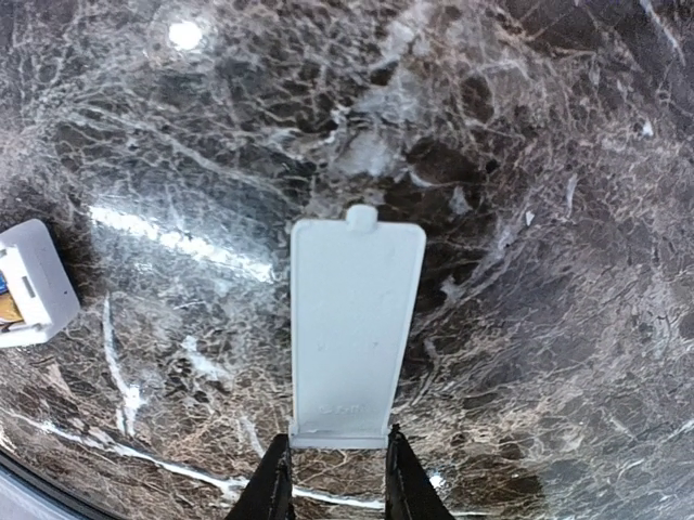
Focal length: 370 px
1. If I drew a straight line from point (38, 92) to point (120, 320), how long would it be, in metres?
0.077 metres
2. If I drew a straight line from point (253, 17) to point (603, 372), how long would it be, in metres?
0.149 metres
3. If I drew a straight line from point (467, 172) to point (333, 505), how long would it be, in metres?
0.142 metres
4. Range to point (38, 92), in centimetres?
7.7 centimetres
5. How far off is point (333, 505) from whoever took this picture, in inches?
5.4 inches
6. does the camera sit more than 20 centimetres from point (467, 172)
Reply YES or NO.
NO
